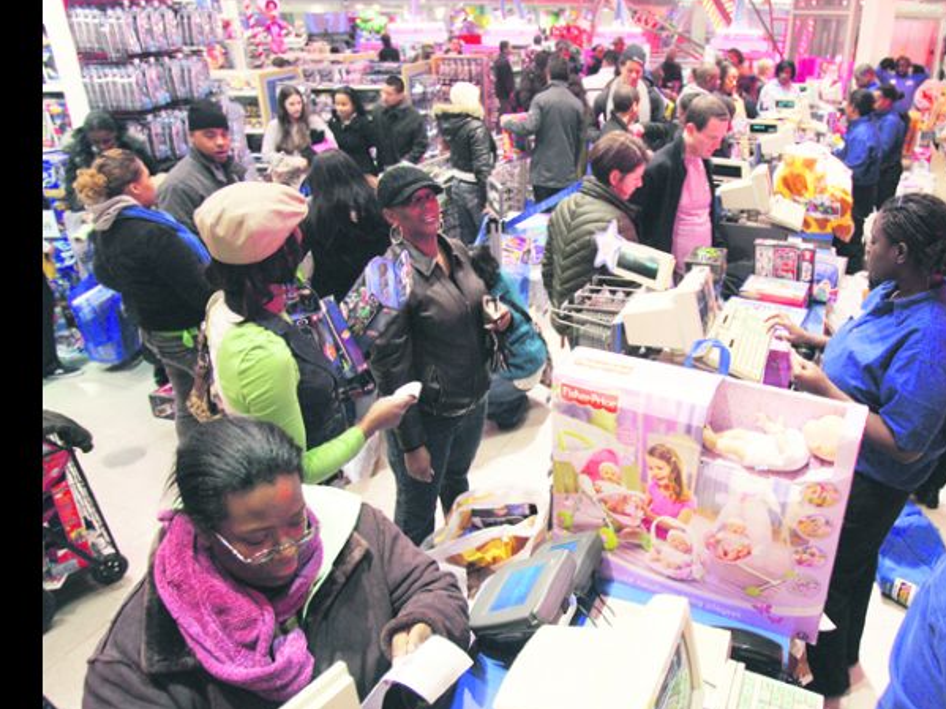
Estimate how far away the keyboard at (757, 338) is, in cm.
241.6
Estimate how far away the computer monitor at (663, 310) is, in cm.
241.2
